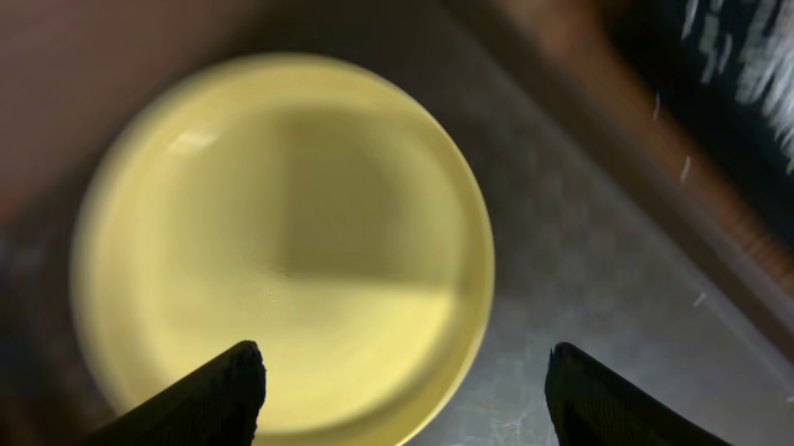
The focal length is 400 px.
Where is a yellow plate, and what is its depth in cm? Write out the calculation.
Pixel: (279, 248)
Opposite edges: (71, 249), (493, 249)
Span in the image = 493 - 71 = 422 px
Physical span: about 22.2 cm
Distance = focal length * physical span / span in the image = 400 * 22.2 / 422 = 21.0 cm
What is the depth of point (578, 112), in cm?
19.6
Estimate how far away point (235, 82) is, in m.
0.214
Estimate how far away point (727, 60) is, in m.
0.191
